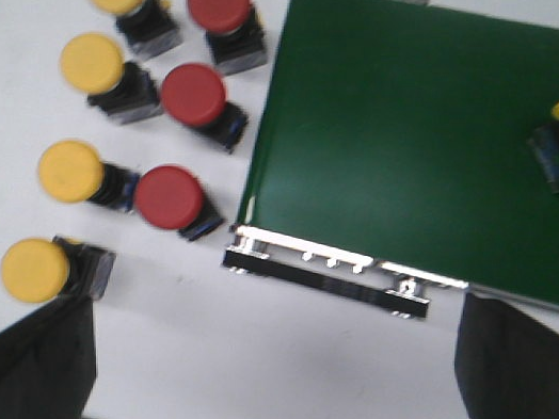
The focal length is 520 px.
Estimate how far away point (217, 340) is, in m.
0.36
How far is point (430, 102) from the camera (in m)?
0.29
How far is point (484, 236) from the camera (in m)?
0.28
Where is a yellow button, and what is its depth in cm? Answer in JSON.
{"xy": [35, 266], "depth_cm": 29.3}
